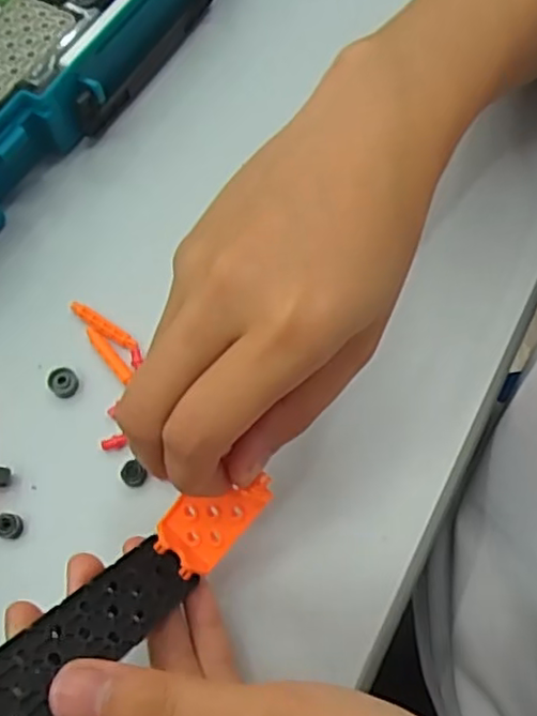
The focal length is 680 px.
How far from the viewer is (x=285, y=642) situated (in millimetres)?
259

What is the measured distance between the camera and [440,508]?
281mm

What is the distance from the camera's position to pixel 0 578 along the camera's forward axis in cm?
26.7

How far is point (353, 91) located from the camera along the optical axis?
0.718 feet

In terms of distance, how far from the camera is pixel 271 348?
18.1cm

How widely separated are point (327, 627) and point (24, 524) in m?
0.13

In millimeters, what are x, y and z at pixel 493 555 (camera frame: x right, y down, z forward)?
(110, 96, 334)

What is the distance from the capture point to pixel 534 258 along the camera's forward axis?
326 millimetres

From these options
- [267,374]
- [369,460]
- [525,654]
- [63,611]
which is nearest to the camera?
[267,374]

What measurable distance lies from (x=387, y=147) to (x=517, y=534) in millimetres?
205

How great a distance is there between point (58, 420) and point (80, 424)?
0.01 m

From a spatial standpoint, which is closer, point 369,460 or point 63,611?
point 63,611

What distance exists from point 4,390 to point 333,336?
0.585 ft

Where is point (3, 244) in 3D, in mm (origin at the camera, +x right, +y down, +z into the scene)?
(-129, -55, 331)

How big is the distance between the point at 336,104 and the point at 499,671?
0.883ft

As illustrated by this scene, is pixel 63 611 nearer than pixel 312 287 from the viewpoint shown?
No

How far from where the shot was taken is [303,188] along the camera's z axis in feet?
0.66

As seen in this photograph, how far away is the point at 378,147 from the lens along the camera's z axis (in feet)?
0.69

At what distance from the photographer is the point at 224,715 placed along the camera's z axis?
18.0cm

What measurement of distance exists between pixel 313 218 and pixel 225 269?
0.098ft

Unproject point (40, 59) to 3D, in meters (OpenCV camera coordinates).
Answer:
(-0.109, -0.142, 0.326)

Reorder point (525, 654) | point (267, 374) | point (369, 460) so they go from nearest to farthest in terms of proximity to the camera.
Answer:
point (267, 374) < point (369, 460) < point (525, 654)
